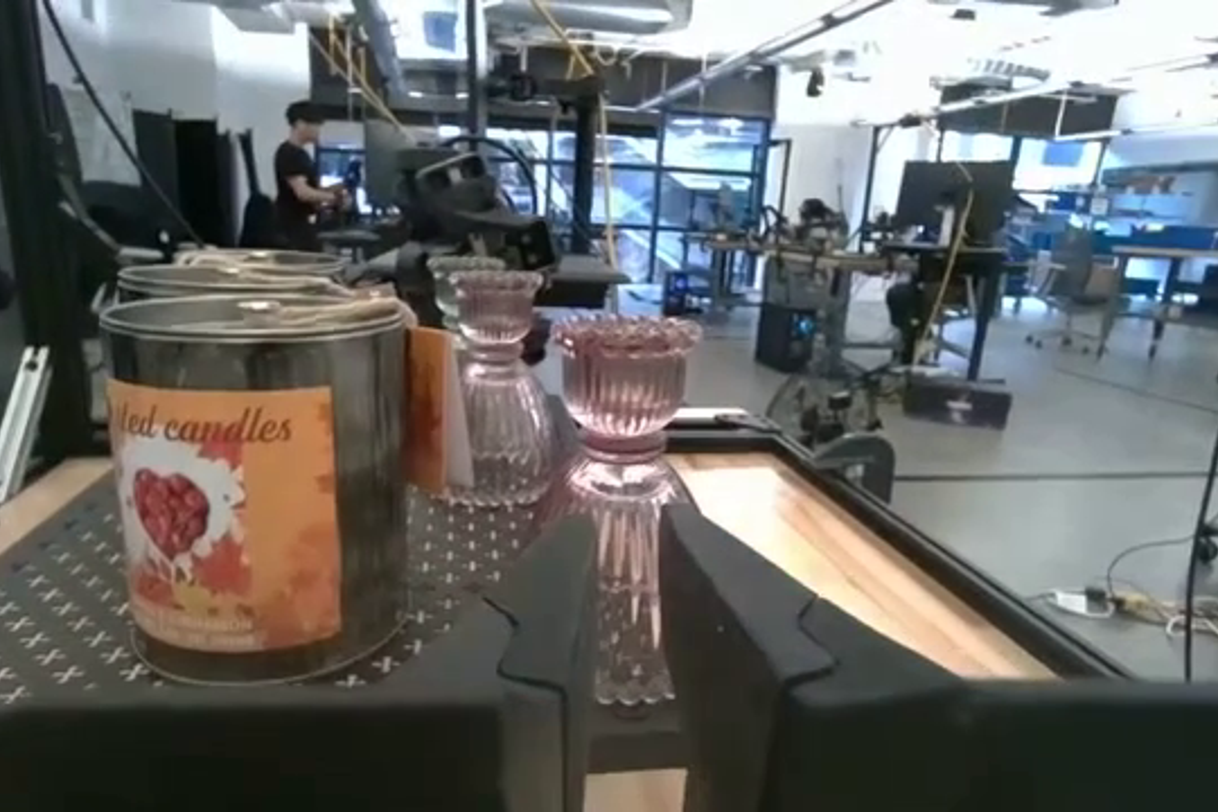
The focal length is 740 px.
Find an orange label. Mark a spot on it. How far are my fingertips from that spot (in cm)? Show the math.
Where the fingertips would meet: at (634, 536), depth ≈ 10.9 cm
Orange label: at (224, 472), depth ≈ 17.8 cm
Ahead = object depth - fingertip depth = 17.8 - 10.9 = 6.9 cm
Right of the fingertips ≈ -9.3 cm
Down from the fingertips ≈ -0.3 cm
Distance = √(ahead² + right² + down²) = √(6.9² + (-9.3)² + (-0.3)²) = 11.6 cm
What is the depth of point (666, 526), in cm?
9.6
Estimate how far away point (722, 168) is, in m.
5.549
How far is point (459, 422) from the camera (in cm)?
23.1
